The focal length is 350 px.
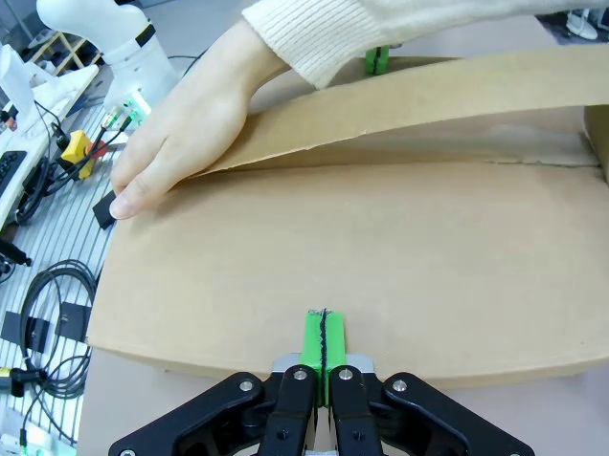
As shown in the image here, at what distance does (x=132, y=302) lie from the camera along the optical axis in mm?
184

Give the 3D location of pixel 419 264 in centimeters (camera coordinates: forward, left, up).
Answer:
(16.4, -5.7, -1.8)

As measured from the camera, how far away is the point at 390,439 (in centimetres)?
9.1

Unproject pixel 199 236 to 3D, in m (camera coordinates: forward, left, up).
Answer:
(0.196, 0.061, -0.005)

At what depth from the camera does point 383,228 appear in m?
0.178

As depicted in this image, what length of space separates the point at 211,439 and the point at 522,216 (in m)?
0.181

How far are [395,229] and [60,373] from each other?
1.830 feet

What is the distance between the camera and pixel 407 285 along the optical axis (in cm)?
16.0

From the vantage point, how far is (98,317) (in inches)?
7.32

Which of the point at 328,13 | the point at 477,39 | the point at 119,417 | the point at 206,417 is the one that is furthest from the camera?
the point at 477,39

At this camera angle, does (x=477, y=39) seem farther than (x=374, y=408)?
Yes

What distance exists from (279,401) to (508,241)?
0.142m

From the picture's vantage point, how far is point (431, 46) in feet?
1.416

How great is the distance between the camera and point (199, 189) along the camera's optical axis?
21.7 cm

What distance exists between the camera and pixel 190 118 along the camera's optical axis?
0.188 m

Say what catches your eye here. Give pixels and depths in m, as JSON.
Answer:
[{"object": "yellow stop button", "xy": [75, 148], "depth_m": 0.593}, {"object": "lid", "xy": [380, 248], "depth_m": 0.173}]

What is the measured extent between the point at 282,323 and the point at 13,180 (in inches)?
33.21

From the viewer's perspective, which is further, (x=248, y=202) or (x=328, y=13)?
(x=248, y=202)
